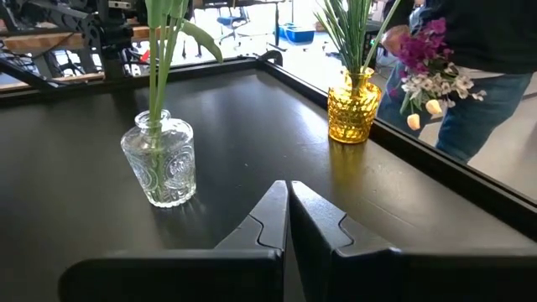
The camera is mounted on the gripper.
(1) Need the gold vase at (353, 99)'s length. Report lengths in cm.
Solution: About 9.7 cm, I think.
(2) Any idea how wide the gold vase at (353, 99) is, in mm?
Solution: I'd say 67 mm.
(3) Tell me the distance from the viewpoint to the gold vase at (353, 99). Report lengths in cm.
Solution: Approximately 36.5 cm.
